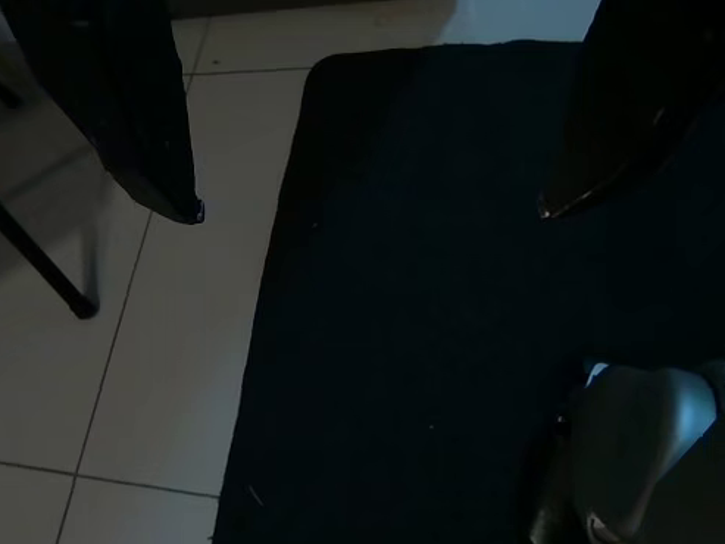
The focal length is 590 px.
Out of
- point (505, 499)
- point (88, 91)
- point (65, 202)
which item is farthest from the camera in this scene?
point (65, 202)

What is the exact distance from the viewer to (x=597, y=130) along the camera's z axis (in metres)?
0.093

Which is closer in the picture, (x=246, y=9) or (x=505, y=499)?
(x=505, y=499)

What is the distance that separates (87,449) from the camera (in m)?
0.652

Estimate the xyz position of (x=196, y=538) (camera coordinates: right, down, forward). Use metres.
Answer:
(-0.172, 0.277, 0.585)

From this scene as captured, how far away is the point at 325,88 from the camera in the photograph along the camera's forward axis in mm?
808

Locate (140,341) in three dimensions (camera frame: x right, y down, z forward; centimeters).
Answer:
(-27.4, 8.6, 69.8)

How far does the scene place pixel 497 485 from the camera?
563mm

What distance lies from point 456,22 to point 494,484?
61.8 centimetres

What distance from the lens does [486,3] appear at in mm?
835

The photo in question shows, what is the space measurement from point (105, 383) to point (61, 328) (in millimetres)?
110

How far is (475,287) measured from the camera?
648 mm

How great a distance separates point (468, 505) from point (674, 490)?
15.01 inches

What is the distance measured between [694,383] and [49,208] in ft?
2.699

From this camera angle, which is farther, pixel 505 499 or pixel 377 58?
pixel 377 58

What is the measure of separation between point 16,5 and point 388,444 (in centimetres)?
57.4

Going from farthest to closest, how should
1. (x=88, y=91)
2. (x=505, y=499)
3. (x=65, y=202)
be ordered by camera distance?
(x=65, y=202), (x=505, y=499), (x=88, y=91)

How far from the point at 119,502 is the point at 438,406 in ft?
1.198

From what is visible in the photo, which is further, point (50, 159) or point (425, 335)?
point (50, 159)

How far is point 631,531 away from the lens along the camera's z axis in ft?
0.774

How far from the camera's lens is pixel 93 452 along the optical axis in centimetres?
64.8

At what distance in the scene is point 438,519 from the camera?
1.834 feet

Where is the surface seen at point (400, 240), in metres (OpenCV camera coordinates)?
(0.044, -0.036, 0.686)
